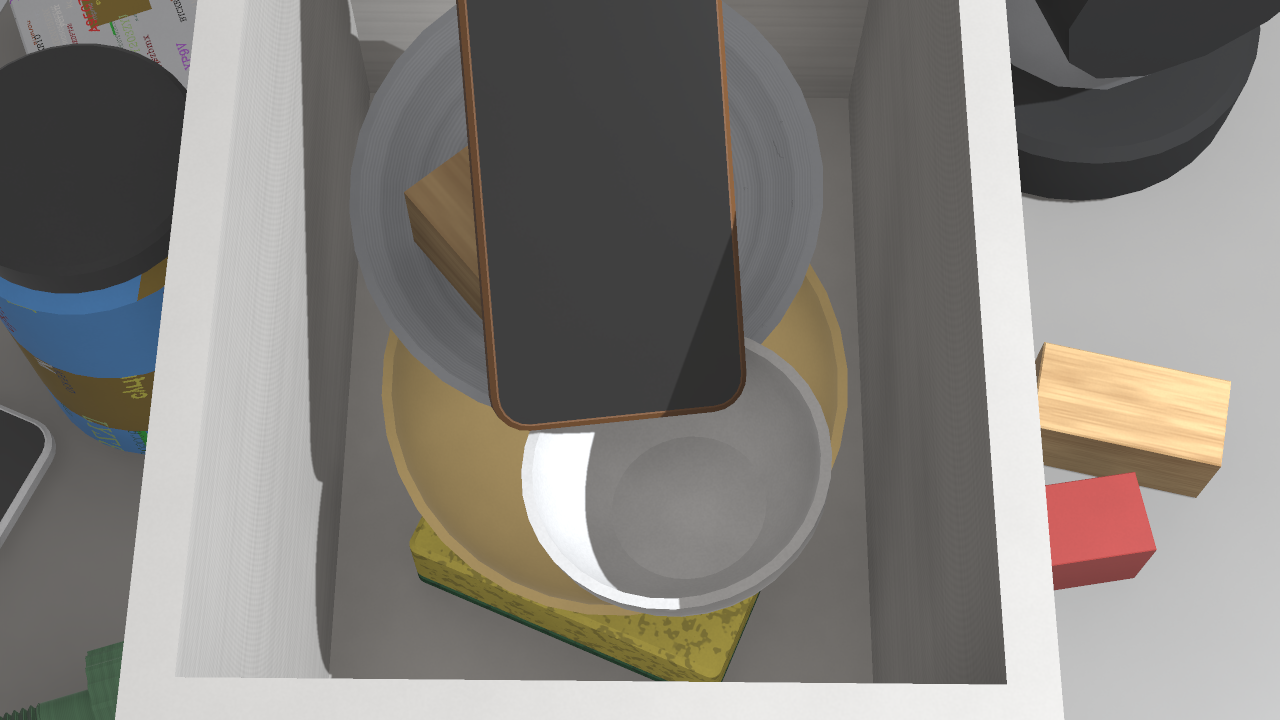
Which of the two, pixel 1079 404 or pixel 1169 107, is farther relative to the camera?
pixel 1169 107

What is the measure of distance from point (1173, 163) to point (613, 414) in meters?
0.274

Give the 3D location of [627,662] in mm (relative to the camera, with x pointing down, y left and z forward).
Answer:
(97, 4, 633)

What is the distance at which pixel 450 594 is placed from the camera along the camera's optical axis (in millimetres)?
651

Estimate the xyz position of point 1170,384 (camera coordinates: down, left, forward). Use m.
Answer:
(0.008, -0.176, 0.653)

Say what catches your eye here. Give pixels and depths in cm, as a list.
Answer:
- bowl (685,496): 55.8 cm
- block (1130,419): 64.8 cm

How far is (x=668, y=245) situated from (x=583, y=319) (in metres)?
0.031

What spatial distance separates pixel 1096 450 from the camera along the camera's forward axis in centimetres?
65.3

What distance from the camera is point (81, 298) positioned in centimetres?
56.2

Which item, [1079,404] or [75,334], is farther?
[1079,404]

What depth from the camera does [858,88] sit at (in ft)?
2.288

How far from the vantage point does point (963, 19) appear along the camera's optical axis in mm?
487

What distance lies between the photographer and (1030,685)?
1.375 ft

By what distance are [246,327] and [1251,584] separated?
0.355 meters

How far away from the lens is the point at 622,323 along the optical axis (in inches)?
20.96

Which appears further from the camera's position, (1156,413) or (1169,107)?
(1169,107)

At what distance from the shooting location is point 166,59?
70.3 centimetres

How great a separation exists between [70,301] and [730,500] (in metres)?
0.197
